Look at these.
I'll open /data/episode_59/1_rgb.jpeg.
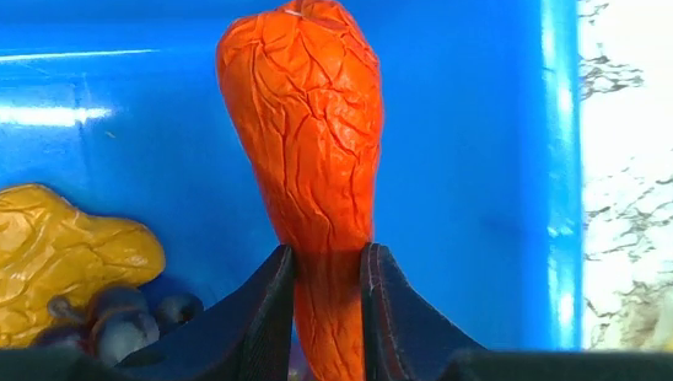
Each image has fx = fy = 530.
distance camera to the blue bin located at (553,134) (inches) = 5
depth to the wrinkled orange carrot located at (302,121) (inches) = 5
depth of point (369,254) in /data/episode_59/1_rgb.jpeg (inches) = 5
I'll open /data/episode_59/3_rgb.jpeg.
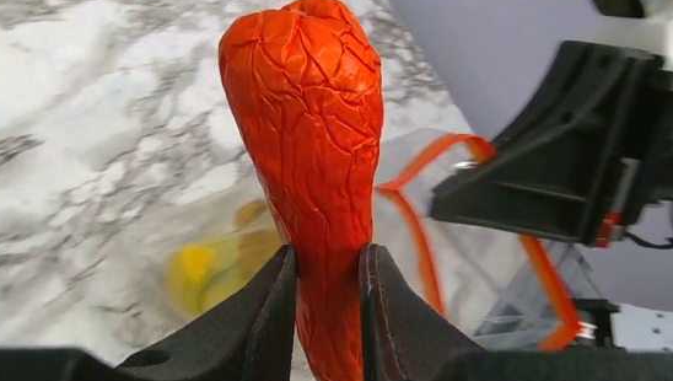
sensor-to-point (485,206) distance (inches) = 11
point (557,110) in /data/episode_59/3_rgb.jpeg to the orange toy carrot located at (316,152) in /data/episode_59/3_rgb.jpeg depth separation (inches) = 6
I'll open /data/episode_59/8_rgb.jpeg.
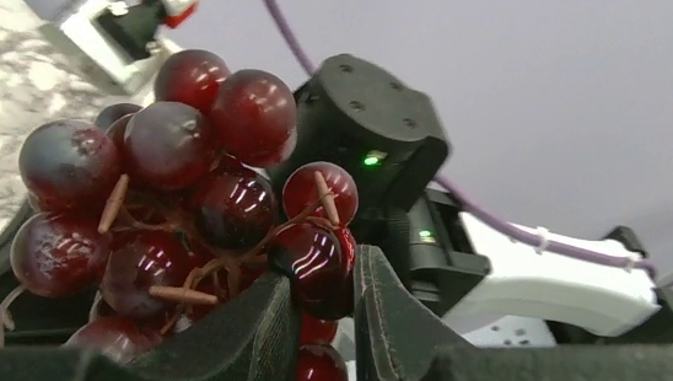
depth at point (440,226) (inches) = 12
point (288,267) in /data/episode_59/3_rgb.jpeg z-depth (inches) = 5
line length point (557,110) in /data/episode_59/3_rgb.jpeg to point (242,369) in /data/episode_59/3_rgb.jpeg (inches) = 10
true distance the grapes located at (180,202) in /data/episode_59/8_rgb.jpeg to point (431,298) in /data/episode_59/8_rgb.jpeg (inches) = 7
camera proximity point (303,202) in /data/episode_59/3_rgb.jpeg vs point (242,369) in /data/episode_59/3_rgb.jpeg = point (242,369) in /data/episode_59/3_rgb.jpeg
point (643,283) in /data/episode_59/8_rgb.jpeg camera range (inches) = 15
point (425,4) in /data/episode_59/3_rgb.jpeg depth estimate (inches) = 32
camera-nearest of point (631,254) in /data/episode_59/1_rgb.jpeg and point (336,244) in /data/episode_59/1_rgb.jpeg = point (336,244) in /data/episode_59/1_rgb.jpeg
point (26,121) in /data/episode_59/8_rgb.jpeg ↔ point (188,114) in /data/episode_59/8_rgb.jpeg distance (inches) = 22
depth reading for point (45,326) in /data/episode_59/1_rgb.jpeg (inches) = 7
